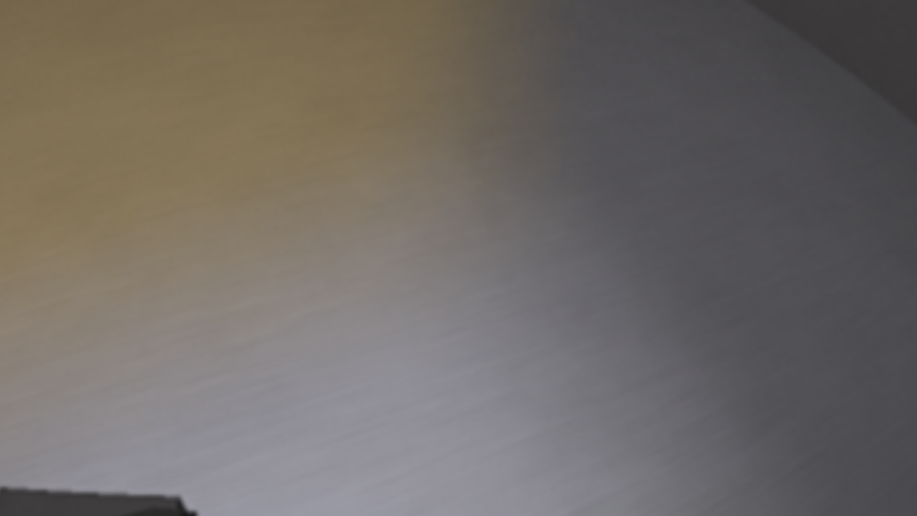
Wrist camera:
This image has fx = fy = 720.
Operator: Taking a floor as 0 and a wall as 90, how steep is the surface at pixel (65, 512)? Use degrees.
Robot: Roughly 0°.
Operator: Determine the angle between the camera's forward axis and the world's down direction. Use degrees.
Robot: Roughly 47°.
